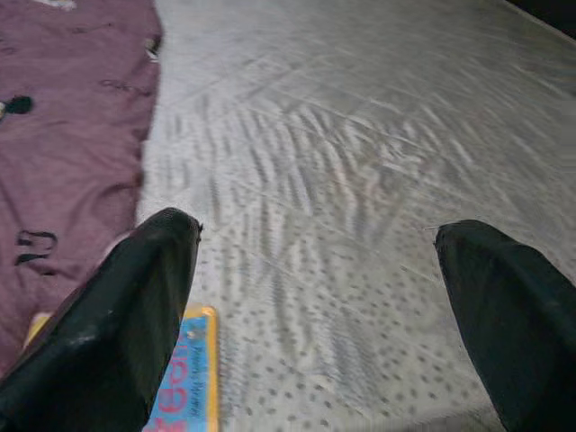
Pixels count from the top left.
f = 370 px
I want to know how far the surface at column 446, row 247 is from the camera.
around 0.100 metres
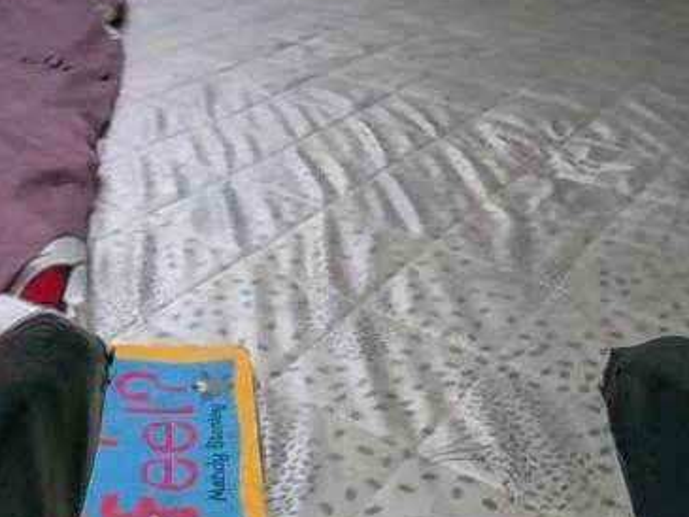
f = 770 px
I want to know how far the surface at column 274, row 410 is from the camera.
around 0.406 metres
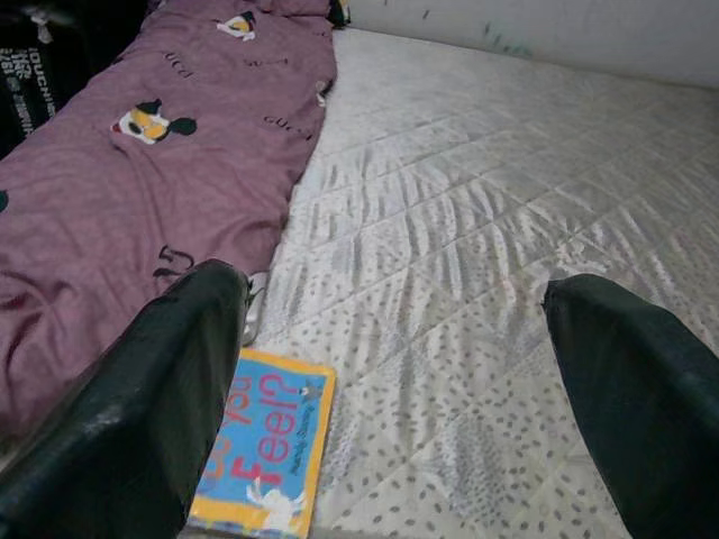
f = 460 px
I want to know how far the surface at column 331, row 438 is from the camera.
around 0.427 metres
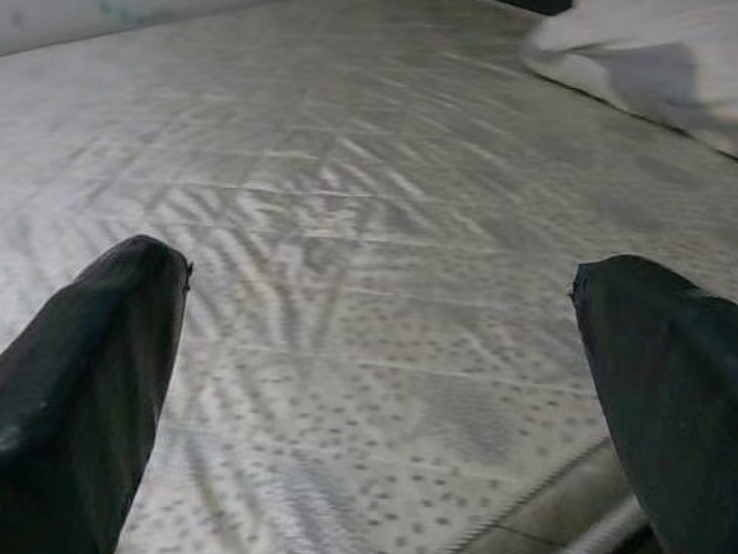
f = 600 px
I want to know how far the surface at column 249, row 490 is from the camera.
around 0.473 metres
